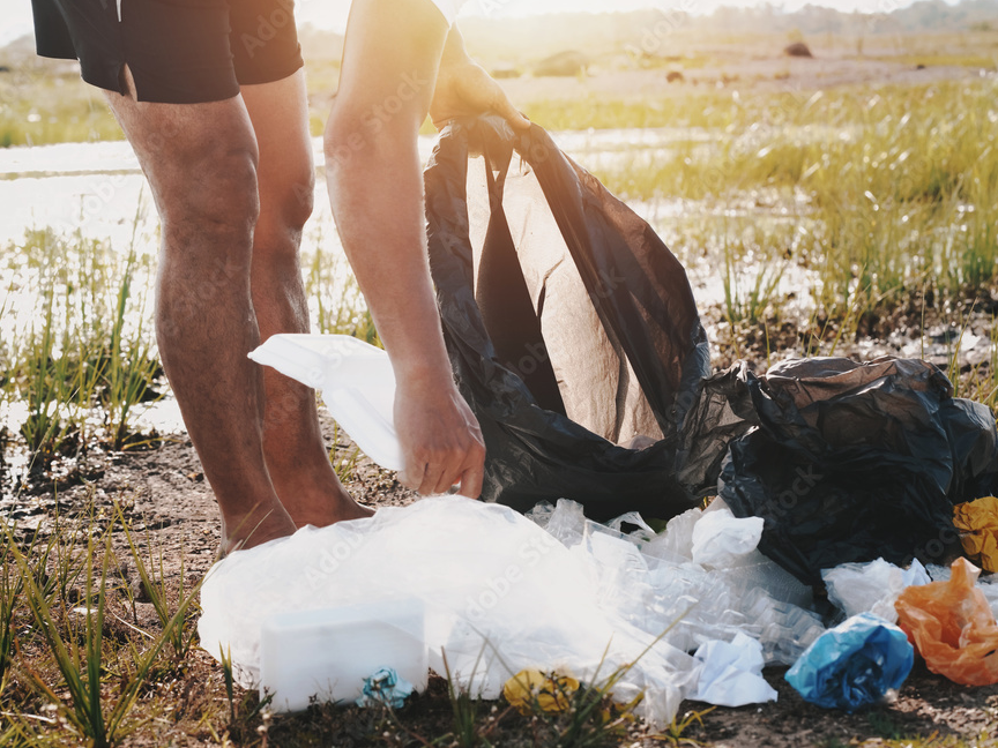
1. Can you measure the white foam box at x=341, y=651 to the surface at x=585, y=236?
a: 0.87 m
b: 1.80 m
a: 0.87 m
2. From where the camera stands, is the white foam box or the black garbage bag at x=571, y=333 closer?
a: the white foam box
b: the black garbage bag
a: the white foam box
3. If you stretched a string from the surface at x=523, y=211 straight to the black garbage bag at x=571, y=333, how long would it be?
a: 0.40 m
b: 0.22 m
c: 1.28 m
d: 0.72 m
b: 0.22 m
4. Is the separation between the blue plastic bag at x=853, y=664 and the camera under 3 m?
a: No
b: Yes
b: Yes
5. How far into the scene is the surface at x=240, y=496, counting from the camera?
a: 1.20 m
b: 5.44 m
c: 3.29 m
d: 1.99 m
d: 1.99 m
